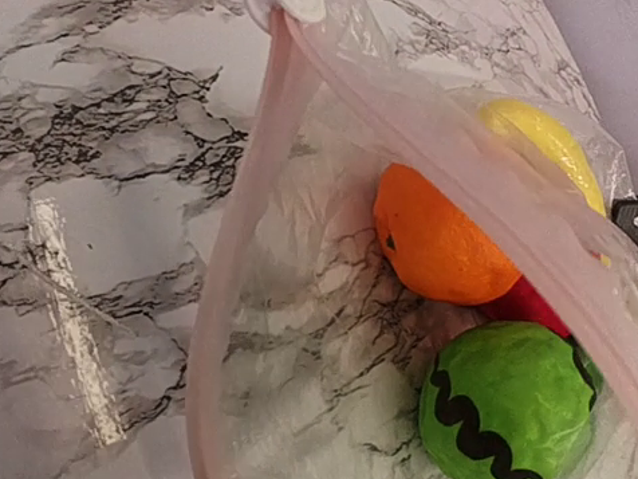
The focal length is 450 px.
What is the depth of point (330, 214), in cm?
20.1
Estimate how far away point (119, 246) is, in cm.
14.2
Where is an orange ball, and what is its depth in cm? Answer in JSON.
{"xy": [438, 251], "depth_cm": 17.2}
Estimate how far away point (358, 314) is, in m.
0.20
